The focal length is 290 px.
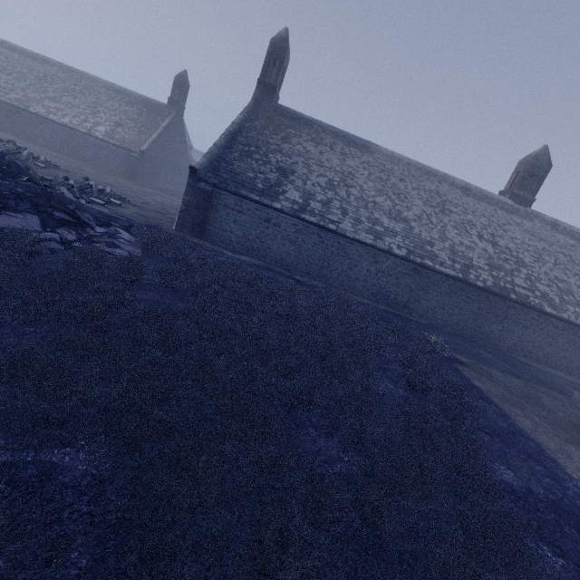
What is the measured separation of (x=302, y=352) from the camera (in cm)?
623

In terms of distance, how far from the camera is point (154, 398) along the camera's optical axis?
3641 millimetres

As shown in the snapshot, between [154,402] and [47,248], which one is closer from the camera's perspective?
[154,402]

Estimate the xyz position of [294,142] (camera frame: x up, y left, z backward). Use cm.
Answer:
(894, -25, -1761)

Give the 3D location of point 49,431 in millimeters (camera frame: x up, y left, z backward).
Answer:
(-1411, 2393, -2885)

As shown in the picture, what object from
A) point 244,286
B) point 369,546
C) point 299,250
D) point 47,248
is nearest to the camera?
point 369,546

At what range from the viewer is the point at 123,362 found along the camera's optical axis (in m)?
3.90

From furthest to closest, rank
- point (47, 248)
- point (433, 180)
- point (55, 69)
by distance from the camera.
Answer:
point (55, 69)
point (433, 180)
point (47, 248)

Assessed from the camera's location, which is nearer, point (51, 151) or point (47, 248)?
point (47, 248)

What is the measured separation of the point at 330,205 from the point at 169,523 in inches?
597

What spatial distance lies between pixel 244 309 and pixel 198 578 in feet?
16.7

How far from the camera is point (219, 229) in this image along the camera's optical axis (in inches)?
597

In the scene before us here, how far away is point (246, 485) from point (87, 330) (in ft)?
10.4

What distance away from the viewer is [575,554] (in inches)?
161

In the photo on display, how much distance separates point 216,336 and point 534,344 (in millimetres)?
18872

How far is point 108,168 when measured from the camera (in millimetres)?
29719

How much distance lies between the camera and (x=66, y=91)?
31.0m

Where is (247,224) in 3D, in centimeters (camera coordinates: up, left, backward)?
(341, 219, -1507)

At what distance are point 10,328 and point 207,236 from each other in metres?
11.6

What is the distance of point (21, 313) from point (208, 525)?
4186 millimetres

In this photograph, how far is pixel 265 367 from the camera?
5277 mm

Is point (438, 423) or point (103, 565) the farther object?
point (438, 423)

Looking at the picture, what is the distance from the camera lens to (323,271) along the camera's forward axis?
51.2ft
